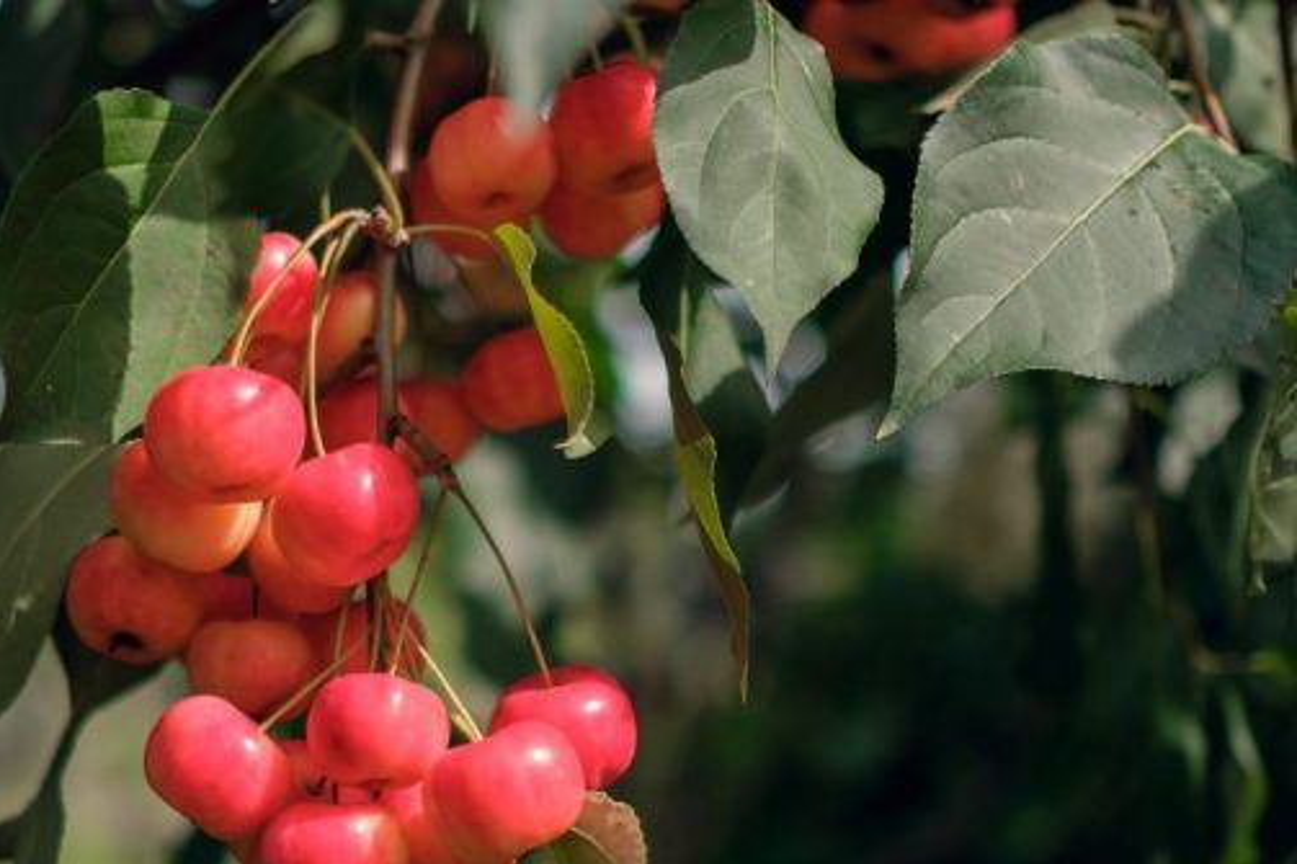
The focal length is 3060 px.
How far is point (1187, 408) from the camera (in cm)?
55.8
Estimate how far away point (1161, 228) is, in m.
0.421
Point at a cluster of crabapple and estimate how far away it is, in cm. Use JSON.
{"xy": [331, 530], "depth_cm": 42.1}
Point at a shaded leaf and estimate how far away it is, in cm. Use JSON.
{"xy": [9, 584], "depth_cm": 47.9}
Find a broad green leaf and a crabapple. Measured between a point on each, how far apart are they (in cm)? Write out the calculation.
Broad green leaf: pixel (689, 385), depth ≈ 46.1 cm
Crabapple: pixel (328, 860), depth ≈ 42.6 cm
Gap across the image ≈ 8.6 cm
Depth gap = 46.1 − 42.6 = 3.5 cm
Total distance = √(gap across the image² + depth gap²) = √(8.6² + 3.5²) = 9.3 cm
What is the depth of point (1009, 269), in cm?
40.9
